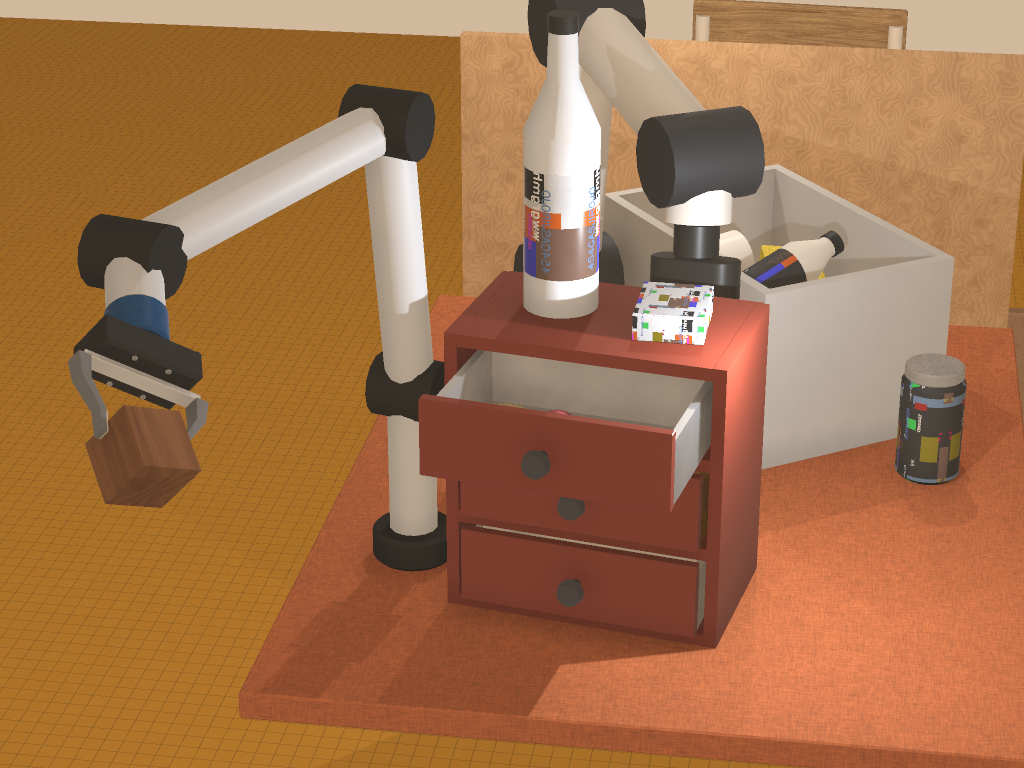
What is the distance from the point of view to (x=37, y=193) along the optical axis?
6006 mm

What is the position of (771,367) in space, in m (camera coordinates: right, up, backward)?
(0.296, 0.019, -2.593)

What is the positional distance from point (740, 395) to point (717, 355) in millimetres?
61

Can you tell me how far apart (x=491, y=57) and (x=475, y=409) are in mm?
1230

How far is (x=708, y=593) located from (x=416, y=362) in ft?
1.251

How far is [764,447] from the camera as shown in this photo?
2.632 meters

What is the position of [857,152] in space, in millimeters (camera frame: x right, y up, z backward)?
(489, 328, -3215)

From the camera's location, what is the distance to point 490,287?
2343 millimetres

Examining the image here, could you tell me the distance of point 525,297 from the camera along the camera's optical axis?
2286 millimetres

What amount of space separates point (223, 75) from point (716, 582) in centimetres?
501.1

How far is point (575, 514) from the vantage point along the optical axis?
2220 mm

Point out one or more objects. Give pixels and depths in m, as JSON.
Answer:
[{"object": "jar", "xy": [930, 419], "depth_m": 2.566}, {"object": "box", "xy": [672, 313], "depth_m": 2.205}]

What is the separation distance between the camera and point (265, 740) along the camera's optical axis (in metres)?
3.622

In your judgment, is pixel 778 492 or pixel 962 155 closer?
pixel 778 492

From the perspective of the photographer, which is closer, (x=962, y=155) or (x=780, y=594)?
(x=780, y=594)

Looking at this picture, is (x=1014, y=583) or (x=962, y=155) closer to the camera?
(x=1014, y=583)

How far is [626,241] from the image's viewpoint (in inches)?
111.32

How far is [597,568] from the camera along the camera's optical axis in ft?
7.447
